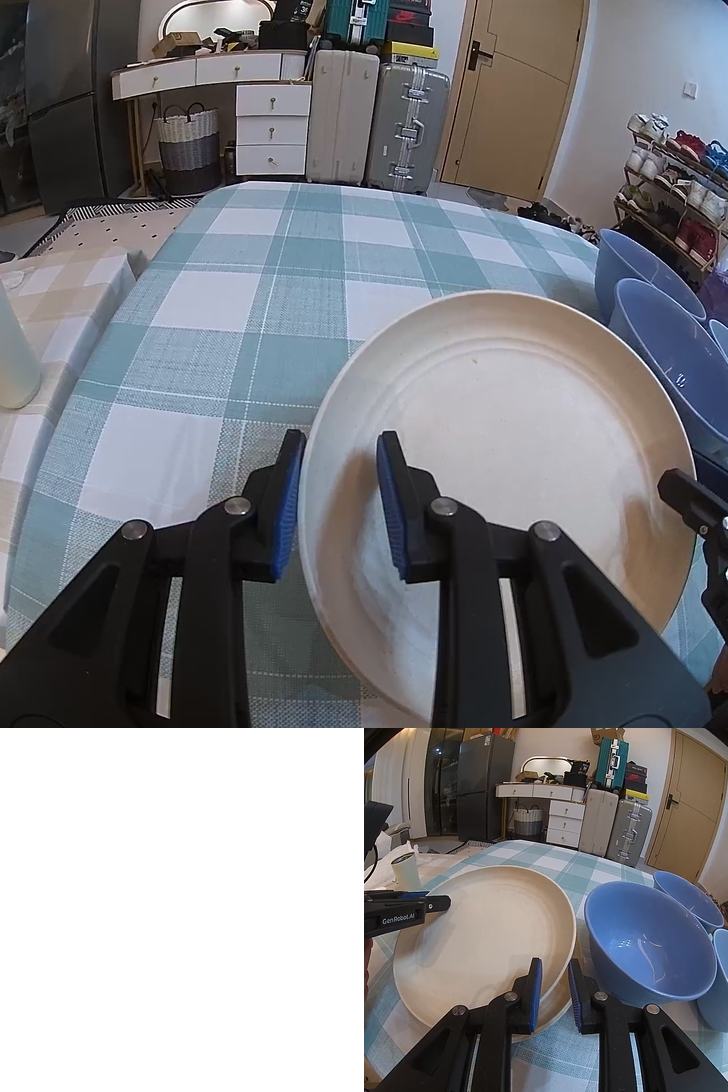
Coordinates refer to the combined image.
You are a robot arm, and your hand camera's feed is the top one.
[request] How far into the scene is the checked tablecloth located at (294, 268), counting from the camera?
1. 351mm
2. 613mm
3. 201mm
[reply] 1
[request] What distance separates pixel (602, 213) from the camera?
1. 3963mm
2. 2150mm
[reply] 2
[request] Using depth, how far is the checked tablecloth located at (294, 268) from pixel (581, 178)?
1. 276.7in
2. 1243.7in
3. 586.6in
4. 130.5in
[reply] 4
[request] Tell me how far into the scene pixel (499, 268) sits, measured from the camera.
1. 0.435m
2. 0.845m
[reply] 1
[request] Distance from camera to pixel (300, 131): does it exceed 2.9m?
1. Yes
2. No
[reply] 2
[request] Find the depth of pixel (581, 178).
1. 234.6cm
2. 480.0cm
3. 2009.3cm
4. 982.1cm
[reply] 1
